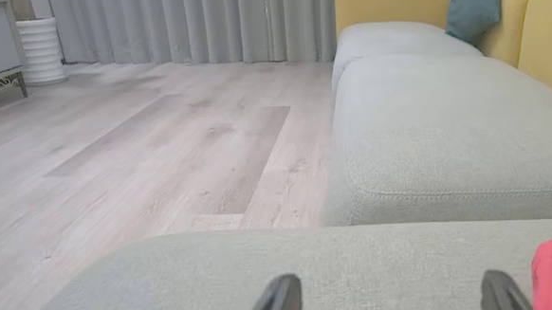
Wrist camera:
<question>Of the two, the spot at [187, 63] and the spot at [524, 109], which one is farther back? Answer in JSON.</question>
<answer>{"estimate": "spot at [187, 63]"}</answer>
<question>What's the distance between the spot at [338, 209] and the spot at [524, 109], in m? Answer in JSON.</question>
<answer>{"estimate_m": 0.45}</answer>
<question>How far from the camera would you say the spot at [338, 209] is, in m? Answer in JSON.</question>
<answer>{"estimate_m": 0.68}</answer>
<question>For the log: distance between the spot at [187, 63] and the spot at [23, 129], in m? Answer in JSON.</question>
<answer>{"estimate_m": 1.77}</answer>
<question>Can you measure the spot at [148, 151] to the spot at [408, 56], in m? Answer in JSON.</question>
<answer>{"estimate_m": 1.07}</answer>
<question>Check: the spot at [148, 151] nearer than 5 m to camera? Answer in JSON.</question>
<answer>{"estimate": true}</answer>
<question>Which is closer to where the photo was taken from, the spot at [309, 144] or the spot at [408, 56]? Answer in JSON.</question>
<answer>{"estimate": "spot at [408, 56]"}</answer>
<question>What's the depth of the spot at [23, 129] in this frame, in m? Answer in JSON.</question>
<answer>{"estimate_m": 2.39}</answer>
